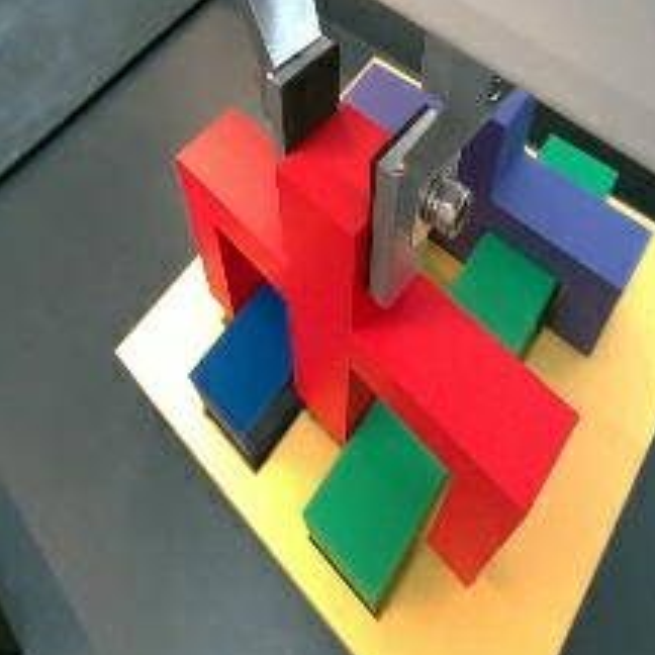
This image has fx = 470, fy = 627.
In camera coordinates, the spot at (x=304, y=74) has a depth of 0.132 meters.
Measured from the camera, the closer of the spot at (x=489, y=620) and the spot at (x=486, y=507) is the spot at (x=486, y=507).
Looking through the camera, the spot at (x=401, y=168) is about 0.112 meters away.
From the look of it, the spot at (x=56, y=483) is 0.288 meters from the camera.
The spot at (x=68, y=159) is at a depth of 0.404 meters.
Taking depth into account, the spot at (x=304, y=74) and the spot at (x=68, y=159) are 0.353 meters apart.
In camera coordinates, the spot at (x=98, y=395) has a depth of 0.309 meters.
